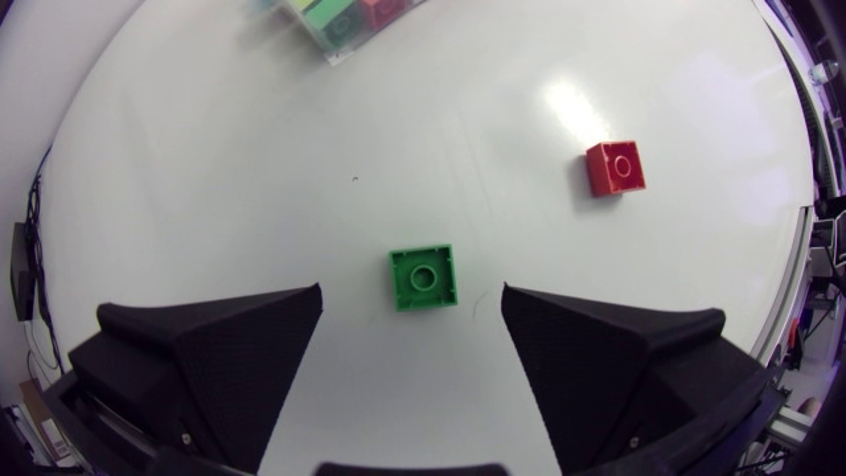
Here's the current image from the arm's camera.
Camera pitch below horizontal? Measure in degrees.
90
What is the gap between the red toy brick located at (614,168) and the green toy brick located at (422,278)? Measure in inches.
4
